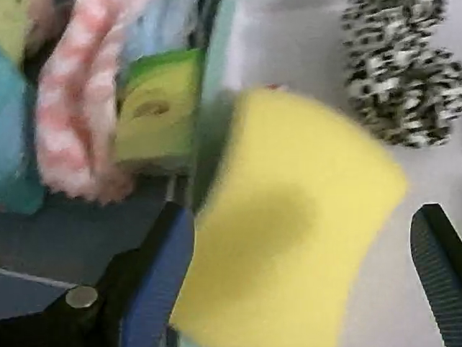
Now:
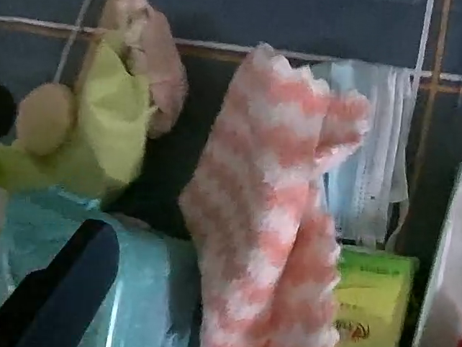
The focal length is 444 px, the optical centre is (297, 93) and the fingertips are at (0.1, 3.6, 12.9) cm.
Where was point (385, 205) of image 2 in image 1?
[184, 37]
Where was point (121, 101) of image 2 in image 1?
[10, 12]
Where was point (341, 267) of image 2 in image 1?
[146, 67]
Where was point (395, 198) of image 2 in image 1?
[191, 29]
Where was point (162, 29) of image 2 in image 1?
out of view
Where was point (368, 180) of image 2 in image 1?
[173, 26]
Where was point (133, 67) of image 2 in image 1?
out of view
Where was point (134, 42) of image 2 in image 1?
out of view
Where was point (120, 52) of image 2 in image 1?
out of view
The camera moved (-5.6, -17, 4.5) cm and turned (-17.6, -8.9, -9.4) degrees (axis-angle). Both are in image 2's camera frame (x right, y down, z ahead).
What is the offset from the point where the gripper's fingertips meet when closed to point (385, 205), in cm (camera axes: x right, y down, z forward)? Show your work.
In image 1: (184, 37)
Lens distortion: small
Without the rotation = (184, 37) rotated by (17.6, 8.9, 9.4) degrees = (271, -122)
Shift in y = -122 − 205 = -327 px
Pixels from centre = -122 − 93 = -215 px
Depth = (focal length × move down − pixels from centre × move ahead) / shift = (444 × (-17) − (-215) × 4.5) / (-327) = (-7548 − (-967.5)) / (-327) = -6580.5 / (-327) = 20.1 cm
Right of the camera ≈ 4.1 cm
Down from the camera ≈ 5.2 cm
From the fingertips = (right, down, depth) − fingertips = (4.1, 5.2, 20.1) − (0.1, 3.6, 12.9) = (4.0, 1.6, 7.2) cm
Would closing now pinch that exact spot? no
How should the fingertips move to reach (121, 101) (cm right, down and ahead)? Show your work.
In image 1: (10, 12)
Lens distortion: too large to triangulate
Estimated depth ≈ 20.9 cm
Right of the camera ≈ -8.8 cm
Down from the camera ≈ 0.4 cm
From the fingertips = (right, down, depth) − fingertips = (-8.8, 0.4, 20.9) − (0.1, 3.6, 12.9) = (-8.9, -3.2, 8.0) cm
Would closing now pinch that exact spot? no
